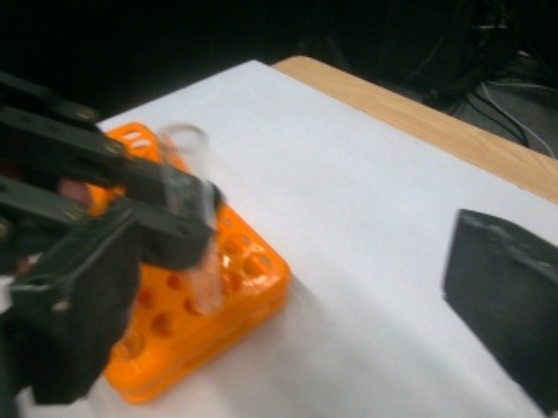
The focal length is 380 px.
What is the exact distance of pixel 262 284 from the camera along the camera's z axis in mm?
237

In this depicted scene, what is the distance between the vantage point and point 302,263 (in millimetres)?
308

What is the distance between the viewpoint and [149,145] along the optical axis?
0.349m

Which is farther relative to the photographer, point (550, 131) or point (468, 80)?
point (468, 80)

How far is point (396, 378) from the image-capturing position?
243 mm

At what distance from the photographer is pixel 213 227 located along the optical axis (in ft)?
0.469

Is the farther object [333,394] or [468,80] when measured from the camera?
[468,80]

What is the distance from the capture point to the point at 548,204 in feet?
1.144

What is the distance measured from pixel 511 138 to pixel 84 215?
66.32 inches

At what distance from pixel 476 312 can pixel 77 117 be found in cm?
15.3

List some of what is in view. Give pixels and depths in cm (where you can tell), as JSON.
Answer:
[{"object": "orange rack", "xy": [251, 269], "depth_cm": 25.0}, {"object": "tube", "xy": [185, 152]}]

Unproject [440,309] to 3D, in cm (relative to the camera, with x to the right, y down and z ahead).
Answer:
(11.4, 7.1, 27.7)

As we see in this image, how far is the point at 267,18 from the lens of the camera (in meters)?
1.461

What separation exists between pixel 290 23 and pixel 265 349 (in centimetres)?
149.5

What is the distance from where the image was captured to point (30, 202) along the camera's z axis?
0.371ft

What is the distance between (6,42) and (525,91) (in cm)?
192.3

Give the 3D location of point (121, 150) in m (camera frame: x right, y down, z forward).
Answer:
(-0.062, -0.023, 0.145)
